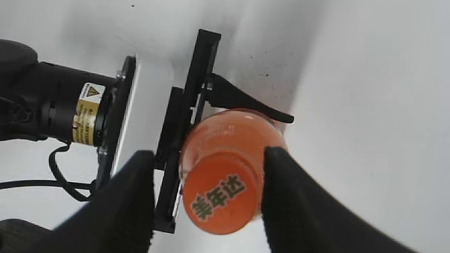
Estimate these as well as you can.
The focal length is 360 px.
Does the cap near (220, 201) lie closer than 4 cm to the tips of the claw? yes
